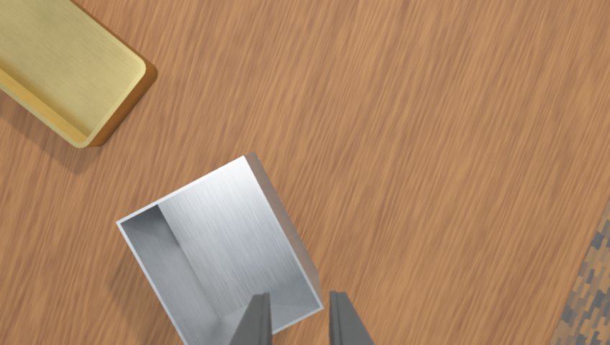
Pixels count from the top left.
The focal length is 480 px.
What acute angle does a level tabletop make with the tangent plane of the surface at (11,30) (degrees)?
0

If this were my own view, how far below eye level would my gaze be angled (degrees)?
85

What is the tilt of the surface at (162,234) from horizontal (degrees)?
90

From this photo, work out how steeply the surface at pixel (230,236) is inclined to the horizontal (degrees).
0

